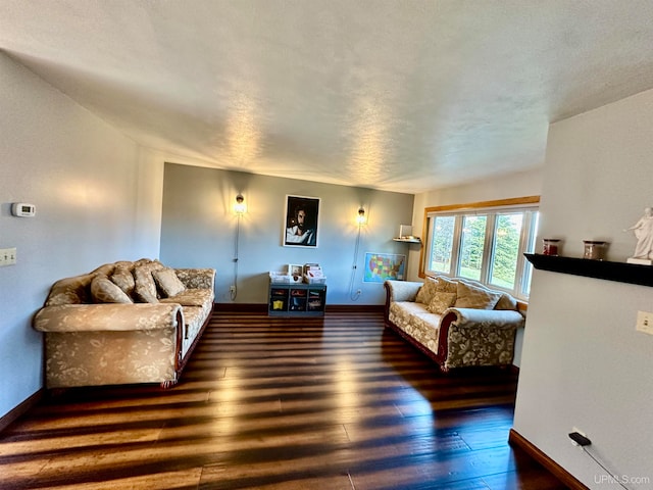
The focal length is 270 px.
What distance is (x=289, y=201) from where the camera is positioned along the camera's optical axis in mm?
4844

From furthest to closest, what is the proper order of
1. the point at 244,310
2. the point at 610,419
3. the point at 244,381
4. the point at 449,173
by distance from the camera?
the point at 244,310 → the point at 449,173 → the point at 244,381 → the point at 610,419

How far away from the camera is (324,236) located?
16.6 ft

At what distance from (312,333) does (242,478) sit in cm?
237

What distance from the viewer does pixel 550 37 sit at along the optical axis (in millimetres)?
1128

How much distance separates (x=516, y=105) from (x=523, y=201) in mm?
1886

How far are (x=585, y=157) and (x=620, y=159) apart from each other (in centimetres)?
19

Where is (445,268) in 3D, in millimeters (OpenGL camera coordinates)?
(2052, -414, -4668)

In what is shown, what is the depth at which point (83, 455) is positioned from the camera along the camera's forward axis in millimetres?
1647

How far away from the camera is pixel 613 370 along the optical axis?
1521 mm

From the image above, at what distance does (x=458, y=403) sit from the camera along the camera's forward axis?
246 centimetres

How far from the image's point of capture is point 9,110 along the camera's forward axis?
5.58ft

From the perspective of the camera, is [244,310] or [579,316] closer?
[579,316]

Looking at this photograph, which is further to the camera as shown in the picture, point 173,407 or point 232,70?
point 173,407

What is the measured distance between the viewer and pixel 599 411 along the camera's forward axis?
157cm

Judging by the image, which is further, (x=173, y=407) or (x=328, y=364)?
(x=328, y=364)

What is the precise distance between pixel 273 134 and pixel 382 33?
1.63 metres

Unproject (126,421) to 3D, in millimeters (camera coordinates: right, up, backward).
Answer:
(-1451, -1274, -1957)

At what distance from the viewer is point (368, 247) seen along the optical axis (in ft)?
17.5

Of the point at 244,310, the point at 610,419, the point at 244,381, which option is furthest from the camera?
the point at 244,310

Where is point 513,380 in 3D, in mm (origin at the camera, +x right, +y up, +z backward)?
(2072, -1496, -2992)

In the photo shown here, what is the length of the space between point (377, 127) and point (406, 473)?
247 centimetres

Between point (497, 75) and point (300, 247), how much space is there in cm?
392
